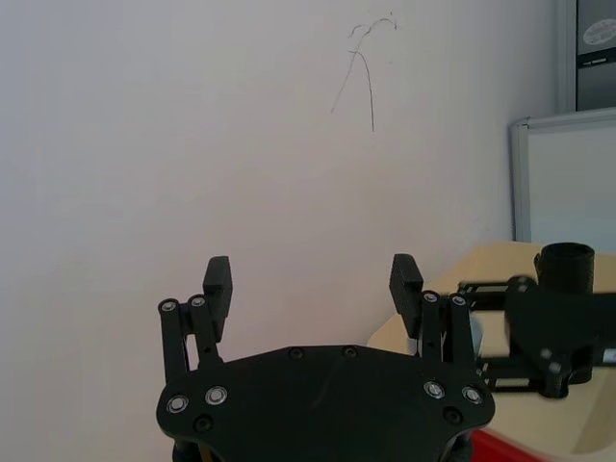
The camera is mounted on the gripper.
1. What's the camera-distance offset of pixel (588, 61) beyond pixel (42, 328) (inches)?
20.3 inches
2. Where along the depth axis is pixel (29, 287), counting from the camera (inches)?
10.6 inches
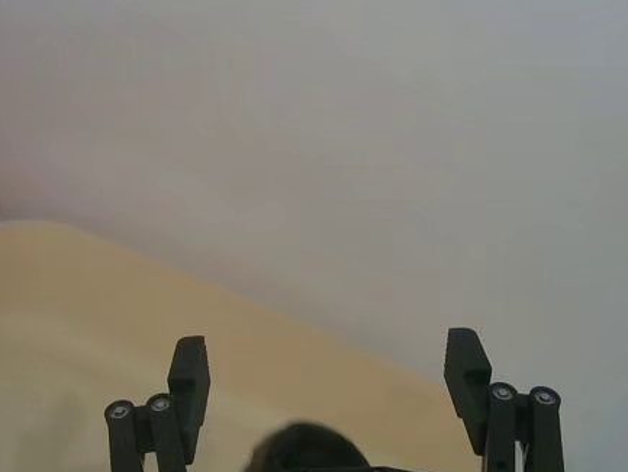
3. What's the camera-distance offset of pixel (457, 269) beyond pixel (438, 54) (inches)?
3.2 inches
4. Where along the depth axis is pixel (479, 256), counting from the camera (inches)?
15.3 inches
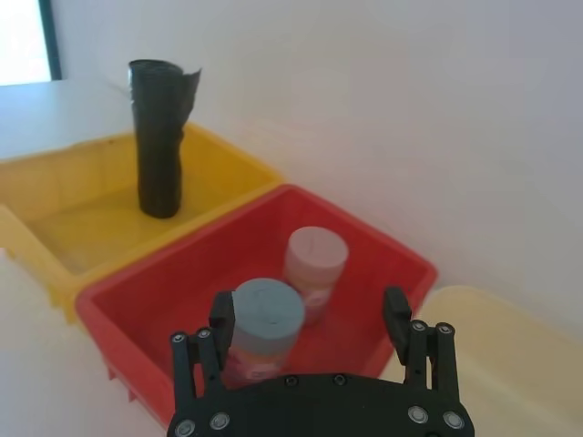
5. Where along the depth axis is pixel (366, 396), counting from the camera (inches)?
4.2 inches
